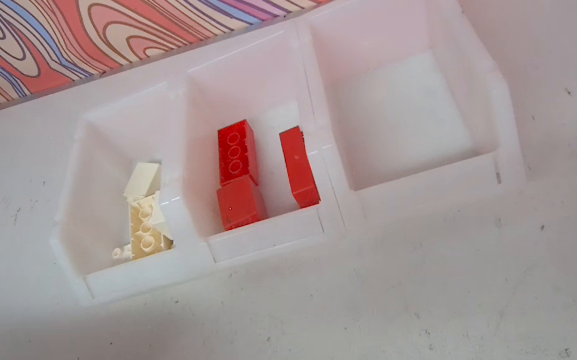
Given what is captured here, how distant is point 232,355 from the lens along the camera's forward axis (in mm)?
324

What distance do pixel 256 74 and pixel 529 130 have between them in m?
0.235

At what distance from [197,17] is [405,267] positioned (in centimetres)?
41.9

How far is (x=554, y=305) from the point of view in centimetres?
27.0

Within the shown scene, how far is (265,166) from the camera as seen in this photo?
40.1 cm

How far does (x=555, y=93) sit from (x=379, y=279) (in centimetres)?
19.6

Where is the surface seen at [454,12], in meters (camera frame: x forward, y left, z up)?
(0.312, -0.121, 0.116)

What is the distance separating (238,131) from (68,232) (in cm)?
17.4

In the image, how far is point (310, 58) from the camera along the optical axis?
0.339 metres

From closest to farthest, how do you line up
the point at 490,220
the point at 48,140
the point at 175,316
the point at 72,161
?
the point at 490,220 < the point at 175,316 < the point at 72,161 < the point at 48,140

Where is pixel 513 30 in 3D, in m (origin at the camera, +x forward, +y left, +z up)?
(0.382, -0.199, 0.125)

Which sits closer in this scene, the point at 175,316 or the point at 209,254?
the point at 209,254

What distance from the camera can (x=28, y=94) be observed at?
0.689 m

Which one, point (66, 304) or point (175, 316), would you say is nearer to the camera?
point (175, 316)

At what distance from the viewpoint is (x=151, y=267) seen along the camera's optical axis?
0.341 metres

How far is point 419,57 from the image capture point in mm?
401

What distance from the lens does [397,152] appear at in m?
0.359

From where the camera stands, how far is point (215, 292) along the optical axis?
35.6 centimetres

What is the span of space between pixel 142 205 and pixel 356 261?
0.215m

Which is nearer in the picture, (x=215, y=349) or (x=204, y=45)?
(x=215, y=349)

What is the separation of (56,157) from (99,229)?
0.679 ft

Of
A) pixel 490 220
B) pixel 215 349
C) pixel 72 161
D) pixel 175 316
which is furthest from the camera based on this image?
pixel 72 161

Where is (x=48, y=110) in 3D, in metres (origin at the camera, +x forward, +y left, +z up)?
(0.609, 0.366, 0.098)
